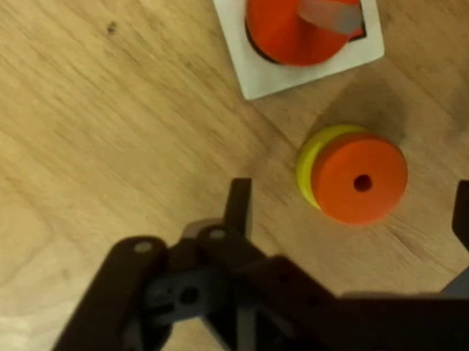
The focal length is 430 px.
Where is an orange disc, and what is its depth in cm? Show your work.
Pixel: (361, 166)
Edges: (335, 218), (382, 138)
Size in the image = sqrt((382 - 335)**2 + (218 - 138)**2) = 93 px
True size ~ 3.5 cm
Depth = focal length * true size / size in the image = 430 * 3.5 / 93 = 16.2 cm
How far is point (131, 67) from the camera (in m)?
0.154
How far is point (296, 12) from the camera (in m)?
0.135
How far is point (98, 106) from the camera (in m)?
0.156
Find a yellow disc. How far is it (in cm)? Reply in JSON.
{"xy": [333, 132], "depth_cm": 16.7}
